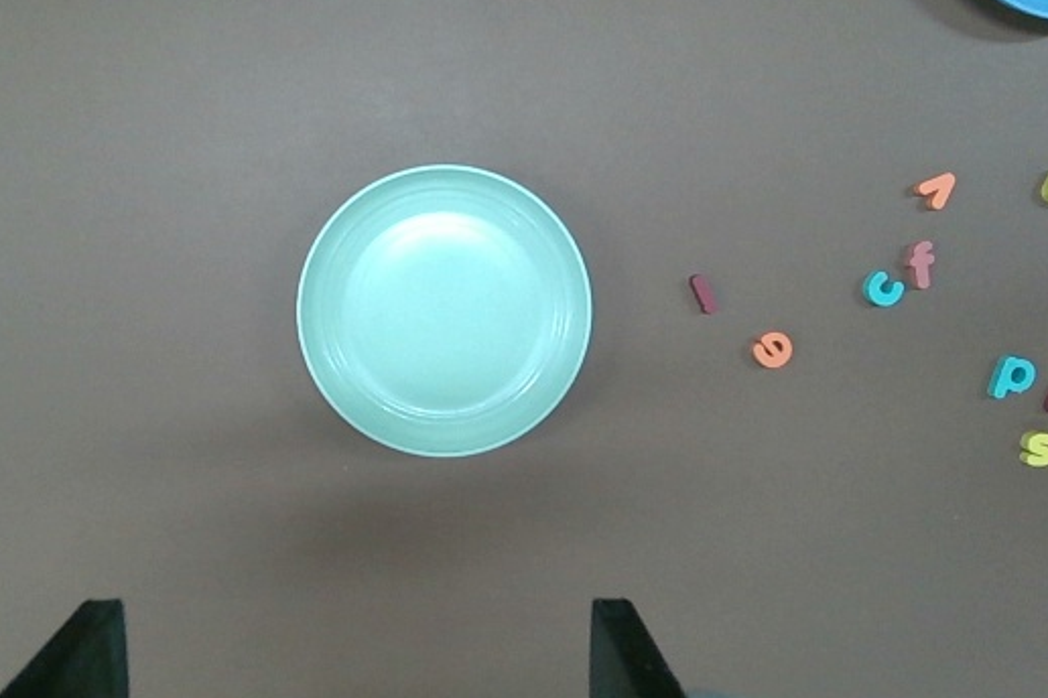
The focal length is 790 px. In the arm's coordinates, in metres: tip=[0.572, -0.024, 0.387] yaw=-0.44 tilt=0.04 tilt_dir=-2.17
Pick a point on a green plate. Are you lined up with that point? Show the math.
Green plate: at (445, 311)
Going straight down, the gripper lands at: (399, 338)
Offset right in the image ≈ 0.033 m
Offset up in the image ≈ 0.018 m
Image right, in the arm's axes = (cos(yaw), sin(yaw)) = (cos(-0.44), sin(-0.44)) = (0.905, -0.426)
Image up, in the arm's axes = (-sin(yaw), cos(yaw)) = (0.426, 0.905)
Move = offset right × image right + offset up × image up = 0.033 × (0.905, -0.426) + 0.018 × (0.426, 0.905) = (0.038, 0.002) m
New position = tip + move = (0.572, -0.024) + (0.038, 0.002) = (0.610, -0.022) m
Length of the move = √(0.038² + 0.002²) = 0.038 m
Lined up (within 0.02 m)? 0.038 ≥ 0.02, so no
